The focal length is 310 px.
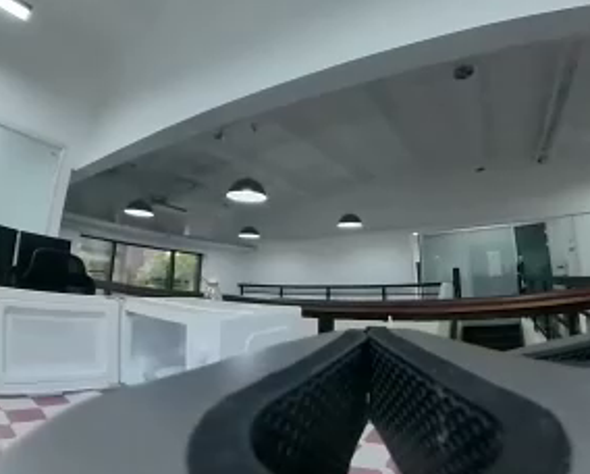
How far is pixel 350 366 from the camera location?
0.104 metres

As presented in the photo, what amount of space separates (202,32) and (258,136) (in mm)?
2224

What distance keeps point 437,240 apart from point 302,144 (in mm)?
3343

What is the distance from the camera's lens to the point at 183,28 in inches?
97.51

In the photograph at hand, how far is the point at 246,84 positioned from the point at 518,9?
156.4 centimetres

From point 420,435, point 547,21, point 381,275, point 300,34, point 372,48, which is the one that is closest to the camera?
point 420,435

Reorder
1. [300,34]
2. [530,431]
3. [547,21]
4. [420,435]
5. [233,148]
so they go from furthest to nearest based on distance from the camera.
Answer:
[233,148], [300,34], [547,21], [420,435], [530,431]

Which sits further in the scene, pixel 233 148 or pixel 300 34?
pixel 233 148

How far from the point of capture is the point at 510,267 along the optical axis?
509.5cm

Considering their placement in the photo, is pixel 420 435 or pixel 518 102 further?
pixel 518 102

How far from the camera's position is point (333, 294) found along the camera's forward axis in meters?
6.372

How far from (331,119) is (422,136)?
1.380 meters

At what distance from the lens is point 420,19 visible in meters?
1.160

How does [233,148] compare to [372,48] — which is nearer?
[372,48]

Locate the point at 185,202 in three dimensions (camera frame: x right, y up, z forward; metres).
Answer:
(-2.185, 0.636, 6.265)

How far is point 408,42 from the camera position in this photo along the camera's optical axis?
118.8 centimetres

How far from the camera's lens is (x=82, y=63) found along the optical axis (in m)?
3.149

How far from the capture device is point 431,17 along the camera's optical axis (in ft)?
3.703

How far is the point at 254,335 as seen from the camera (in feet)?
2.294

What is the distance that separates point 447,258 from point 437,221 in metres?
0.883

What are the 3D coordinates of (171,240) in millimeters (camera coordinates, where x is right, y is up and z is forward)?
(-2453, -106, 6285)

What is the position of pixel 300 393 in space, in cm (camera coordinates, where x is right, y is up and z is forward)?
(0.0, -4.2, 8.2)

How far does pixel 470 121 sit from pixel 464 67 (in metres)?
1.629
